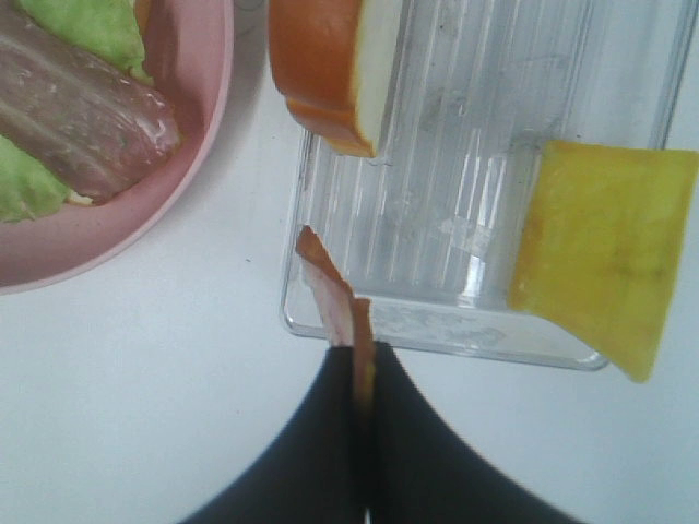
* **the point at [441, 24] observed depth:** 25 cm
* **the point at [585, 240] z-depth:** 23 cm
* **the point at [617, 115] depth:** 26 cm
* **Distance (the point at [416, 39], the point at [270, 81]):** 7 cm
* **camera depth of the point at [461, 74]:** 25 cm
